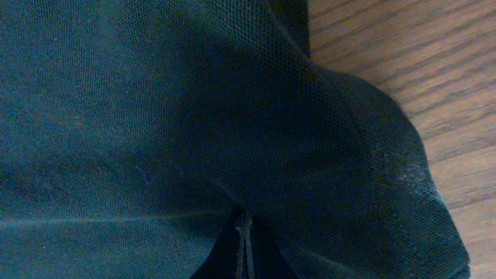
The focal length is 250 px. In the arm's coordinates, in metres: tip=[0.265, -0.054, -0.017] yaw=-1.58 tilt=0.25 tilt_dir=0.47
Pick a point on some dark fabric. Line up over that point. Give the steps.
Dark fabric: pixel (178, 119)
Going straight down, the gripper lands at: (245, 229)
Offset right in the image ≈ -0.024 m
Offset up in the image ≈ 0.042 m
Image right, in the arm's axes = (cos(yaw), sin(yaw)) = (cos(-1.58), sin(-1.58)) = (-0.009, -1.000)
Image up, in the arm's axes = (-sin(yaw), cos(yaw)) = (1.000, -0.009)
Move = offset right * image right + offset up * image up = -0.024 * (-0.009, -1.000) + 0.042 * (1.000, -0.009) = (0.042, 0.024) m
New position = tip + move = (0.265, -0.054) + (0.042, 0.024) = (0.307, -0.030) m
Distance to move = sqrt(0.042^2 + 0.024^2) = 0.048 m
Already lined up (within 0.02 m)? 0.048 >= 0.02, so no
